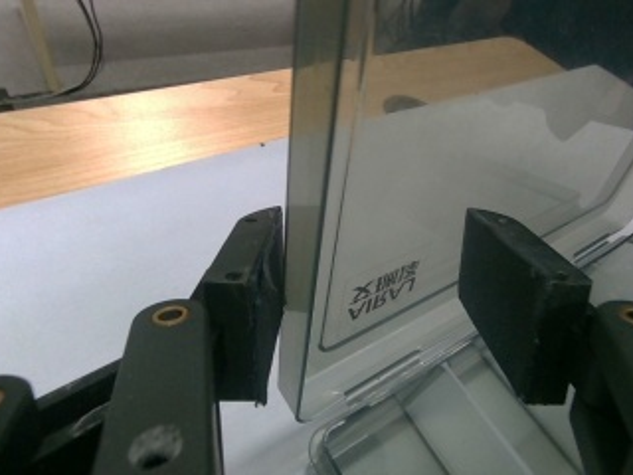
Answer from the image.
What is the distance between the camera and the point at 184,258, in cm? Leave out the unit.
19.7
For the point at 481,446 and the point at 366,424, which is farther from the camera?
point at 366,424
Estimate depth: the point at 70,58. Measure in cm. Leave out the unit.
135.5
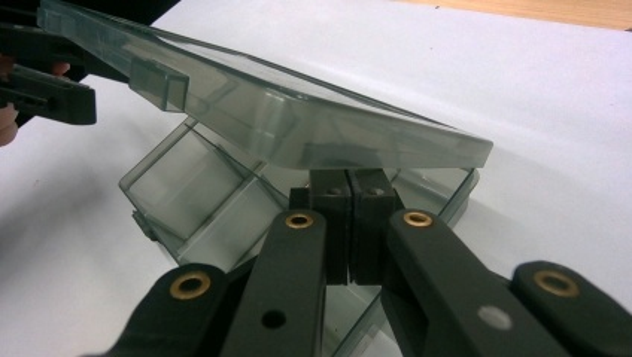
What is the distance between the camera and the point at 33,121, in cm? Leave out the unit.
43.4
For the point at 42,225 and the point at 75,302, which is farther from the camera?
point at 42,225
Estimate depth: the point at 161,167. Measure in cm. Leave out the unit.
24.2
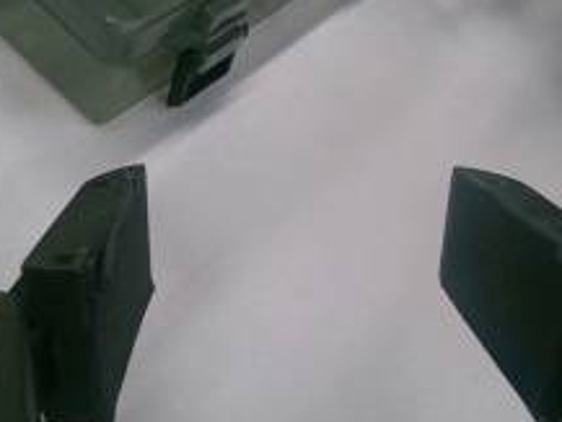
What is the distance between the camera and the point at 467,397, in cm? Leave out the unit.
18.4
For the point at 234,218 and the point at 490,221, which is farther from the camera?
point at 234,218
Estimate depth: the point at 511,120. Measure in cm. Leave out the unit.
26.3
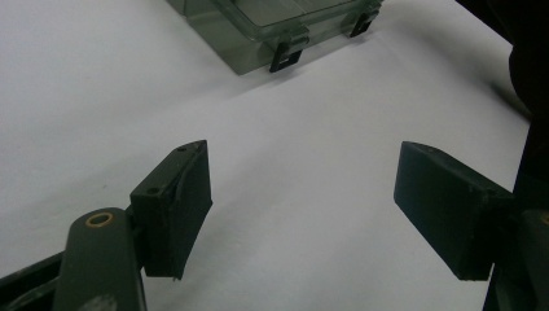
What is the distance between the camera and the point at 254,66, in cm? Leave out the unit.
19.6
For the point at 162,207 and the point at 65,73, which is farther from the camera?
point at 65,73
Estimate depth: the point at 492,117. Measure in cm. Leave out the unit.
30.7
